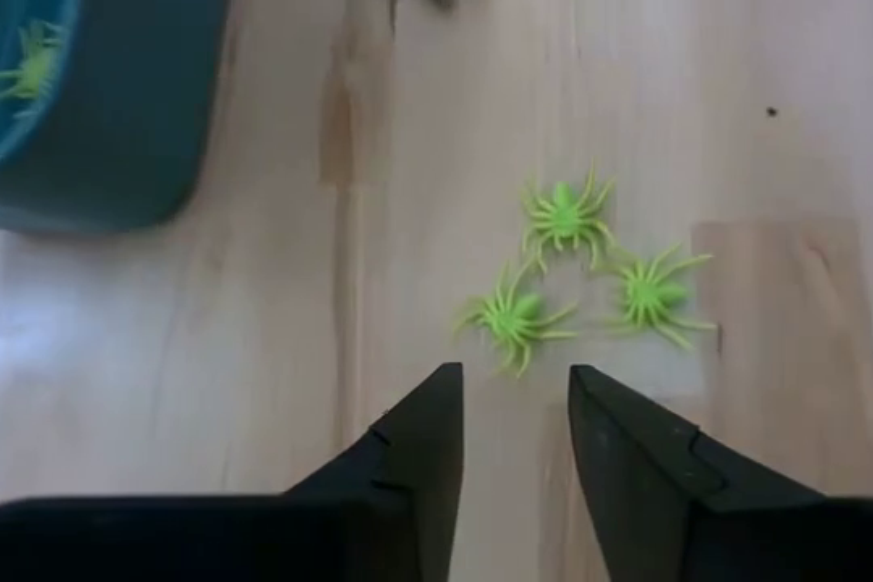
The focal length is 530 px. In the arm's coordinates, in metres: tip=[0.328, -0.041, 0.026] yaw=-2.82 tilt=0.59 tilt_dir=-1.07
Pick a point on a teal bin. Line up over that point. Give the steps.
Teal bin: at (75, 151)
Going straight down, the gripper lands at: (523, 394)
Offset right in the picture ~ -0.098 m
Offset up in the picture ~ 0.053 m
Picture right, in the arm's axes = (cos(yaw), sin(yaw)) = (cos(-2.82), sin(-2.82)) = (-0.949, -0.316)
Picture up, in the arm's axes = (-sin(yaw), cos(yaw)) = (0.316, -0.949)
Move = offset right * picture right + offset up * picture up = -0.098 * (-0.949, -0.316) + 0.053 * (0.316, -0.949) = (0.110, -0.019) m
Goal = tip + move = (0.328, -0.041) + (0.110, -0.019) = (0.438, -0.060) m
Length of the move = sqrt(0.110**2 + (-0.019)**2) = 0.112 m
Lined up before the move (within 0.02 m)? 0.112 >= 0.02, so no
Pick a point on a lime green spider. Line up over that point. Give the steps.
Lime green spider: at (503, 314)
Going straight down, the gripper lands at: (523, 394)
Offset right in the picture ~ -0.004 m
Offset up in the picture ~ 0.022 m
Picture right, in the arm's axes = (cos(yaw), sin(yaw)) = (cos(-2.82), sin(-2.82)) = (-0.949, -0.316)
Picture up, in the arm's axes = (-sin(yaw), cos(yaw)) = (0.316, -0.949)
Move = offset right * picture right + offset up * picture up = -0.004 * (-0.949, -0.316) + 0.022 * (0.316, -0.949) = (0.011, -0.020) m
Goal = tip + move = (0.328, -0.041) + (0.011, -0.020) = (0.339, -0.061) m
Length of the move = sqrt(0.011**2 + (-0.020)**2) = 0.023 m
Lined up before the move (within 0.02 m)? 0.023 >= 0.02, so no
